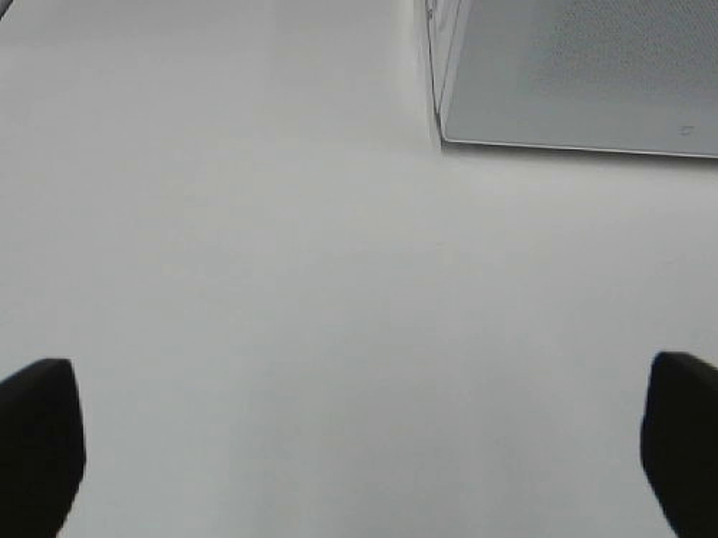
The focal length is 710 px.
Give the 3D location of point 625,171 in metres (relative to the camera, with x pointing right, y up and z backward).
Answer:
(0.193, 0.071, -0.510)

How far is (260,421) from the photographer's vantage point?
366 millimetres

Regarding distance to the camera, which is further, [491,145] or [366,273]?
[491,145]

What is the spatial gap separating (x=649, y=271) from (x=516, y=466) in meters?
0.170

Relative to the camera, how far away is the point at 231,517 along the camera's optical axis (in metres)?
0.335

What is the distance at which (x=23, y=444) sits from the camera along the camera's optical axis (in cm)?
10.3

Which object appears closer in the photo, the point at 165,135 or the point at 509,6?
the point at 509,6

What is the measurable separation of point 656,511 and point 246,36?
465mm

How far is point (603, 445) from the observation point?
0.371 metres

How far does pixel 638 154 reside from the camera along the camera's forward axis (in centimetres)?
52.4

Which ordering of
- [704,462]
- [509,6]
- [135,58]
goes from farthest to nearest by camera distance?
[135,58], [509,6], [704,462]

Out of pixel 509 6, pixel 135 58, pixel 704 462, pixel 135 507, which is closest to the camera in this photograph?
pixel 704 462

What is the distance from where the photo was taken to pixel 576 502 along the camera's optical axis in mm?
350

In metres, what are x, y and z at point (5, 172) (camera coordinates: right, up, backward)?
(-0.234, 0.064, -0.472)

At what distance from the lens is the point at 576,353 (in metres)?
0.406

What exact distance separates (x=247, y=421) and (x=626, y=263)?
0.257 m

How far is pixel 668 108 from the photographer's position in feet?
1.576

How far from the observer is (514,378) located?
0.393 m

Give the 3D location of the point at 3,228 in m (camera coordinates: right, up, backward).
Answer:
(-0.218, 0.025, -0.440)

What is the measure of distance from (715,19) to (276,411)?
35.1 cm

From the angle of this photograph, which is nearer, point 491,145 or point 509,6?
point 509,6

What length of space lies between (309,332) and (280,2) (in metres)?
0.365

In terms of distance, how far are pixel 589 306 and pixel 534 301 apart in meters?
0.033
